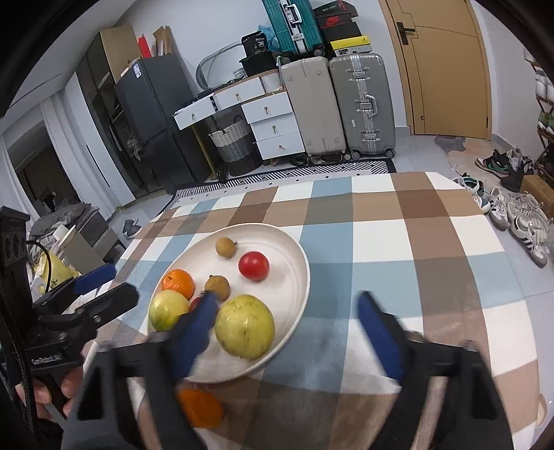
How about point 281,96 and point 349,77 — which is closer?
point 349,77

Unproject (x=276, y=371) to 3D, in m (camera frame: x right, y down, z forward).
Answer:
(-0.011, 0.127, 0.177)

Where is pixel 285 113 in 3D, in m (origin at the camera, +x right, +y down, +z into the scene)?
(-0.019, -0.984, 1.449)

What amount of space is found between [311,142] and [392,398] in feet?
5.695

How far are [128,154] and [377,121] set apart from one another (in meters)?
3.006

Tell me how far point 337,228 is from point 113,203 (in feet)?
13.974

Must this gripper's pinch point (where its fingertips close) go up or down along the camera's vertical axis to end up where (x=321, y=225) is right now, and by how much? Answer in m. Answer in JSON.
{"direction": "up", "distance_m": 0.058}

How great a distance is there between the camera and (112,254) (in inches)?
60.72

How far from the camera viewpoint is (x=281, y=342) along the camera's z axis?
0.549ft

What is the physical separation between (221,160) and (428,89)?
229.6 centimetres

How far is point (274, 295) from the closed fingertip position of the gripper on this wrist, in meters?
0.117

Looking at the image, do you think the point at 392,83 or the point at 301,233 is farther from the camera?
the point at 392,83

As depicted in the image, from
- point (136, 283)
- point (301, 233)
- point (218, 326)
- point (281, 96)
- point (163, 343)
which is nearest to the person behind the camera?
point (163, 343)

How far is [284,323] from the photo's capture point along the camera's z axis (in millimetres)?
209

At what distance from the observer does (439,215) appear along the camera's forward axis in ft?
0.820

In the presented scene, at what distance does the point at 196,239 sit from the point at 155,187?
9.066 ft

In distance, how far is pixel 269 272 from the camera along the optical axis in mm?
268

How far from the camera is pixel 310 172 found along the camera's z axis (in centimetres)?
162.6

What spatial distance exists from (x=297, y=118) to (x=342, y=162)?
0.507 metres

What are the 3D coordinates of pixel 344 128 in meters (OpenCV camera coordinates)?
(0.444, -0.868, 1.460)

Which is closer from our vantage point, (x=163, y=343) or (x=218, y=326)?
(x=163, y=343)

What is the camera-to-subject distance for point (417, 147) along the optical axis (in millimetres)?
1510

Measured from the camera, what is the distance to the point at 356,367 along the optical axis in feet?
0.522

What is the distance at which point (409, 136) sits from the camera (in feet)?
5.633

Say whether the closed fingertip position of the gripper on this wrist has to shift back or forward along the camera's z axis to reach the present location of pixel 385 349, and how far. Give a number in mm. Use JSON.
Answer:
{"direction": "back", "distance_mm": 55}

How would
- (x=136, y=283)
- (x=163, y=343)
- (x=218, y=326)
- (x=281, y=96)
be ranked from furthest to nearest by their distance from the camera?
1. (x=281, y=96)
2. (x=136, y=283)
3. (x=218, y=326)
4. (x=163, y=343)

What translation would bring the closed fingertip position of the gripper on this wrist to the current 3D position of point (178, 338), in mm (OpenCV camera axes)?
(-45, 3, -58)
